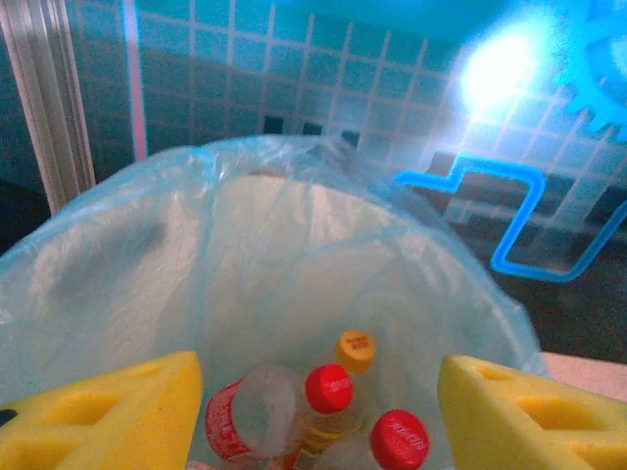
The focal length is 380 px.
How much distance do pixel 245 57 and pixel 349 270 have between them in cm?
24.3

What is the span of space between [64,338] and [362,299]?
0.643 ft

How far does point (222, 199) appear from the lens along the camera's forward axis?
10.79 inches

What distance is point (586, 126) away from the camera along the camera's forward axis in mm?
409

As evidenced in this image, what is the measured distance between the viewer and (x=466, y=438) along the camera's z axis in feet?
0.25

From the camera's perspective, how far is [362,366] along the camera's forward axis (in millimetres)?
288

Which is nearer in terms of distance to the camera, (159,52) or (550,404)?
(550,404)

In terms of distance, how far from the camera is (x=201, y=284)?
0.965 ft

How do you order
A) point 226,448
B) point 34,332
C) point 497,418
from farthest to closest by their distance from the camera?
point 226,448, point 34,332, point 497,418

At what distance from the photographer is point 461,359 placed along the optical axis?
84mm

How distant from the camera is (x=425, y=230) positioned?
0.862ft

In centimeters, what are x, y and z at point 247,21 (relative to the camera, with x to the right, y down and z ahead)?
(-6.3, -20.5, 36.3)

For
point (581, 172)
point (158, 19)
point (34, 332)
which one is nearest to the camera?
point (34, 332)

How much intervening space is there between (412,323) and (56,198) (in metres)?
0.42

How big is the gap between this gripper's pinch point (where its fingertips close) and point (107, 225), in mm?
165

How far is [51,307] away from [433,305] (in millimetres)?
220

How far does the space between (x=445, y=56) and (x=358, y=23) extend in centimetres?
9.2

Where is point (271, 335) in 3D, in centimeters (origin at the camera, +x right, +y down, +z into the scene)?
(-3.4, 8.3, 31.4)

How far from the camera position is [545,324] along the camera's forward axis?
1.900 ft

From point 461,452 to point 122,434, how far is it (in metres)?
0.07

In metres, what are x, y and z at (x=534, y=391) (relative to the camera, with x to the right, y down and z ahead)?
(0.041, 0.029, 0.070)

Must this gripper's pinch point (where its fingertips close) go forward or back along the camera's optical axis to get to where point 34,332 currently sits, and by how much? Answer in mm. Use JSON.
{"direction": "forward", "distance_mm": 82}

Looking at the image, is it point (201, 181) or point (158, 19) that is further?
point (158, 19)

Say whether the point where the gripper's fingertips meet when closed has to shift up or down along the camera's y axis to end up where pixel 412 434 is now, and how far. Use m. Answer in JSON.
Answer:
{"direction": "down", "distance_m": 0.064}

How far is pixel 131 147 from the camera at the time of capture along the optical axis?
43.9 centimetres

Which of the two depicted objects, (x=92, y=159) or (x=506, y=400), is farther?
(x=92, y=159)

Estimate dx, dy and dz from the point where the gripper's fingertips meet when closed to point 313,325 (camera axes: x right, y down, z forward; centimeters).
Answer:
(-0.2, 4.0, 21.6)
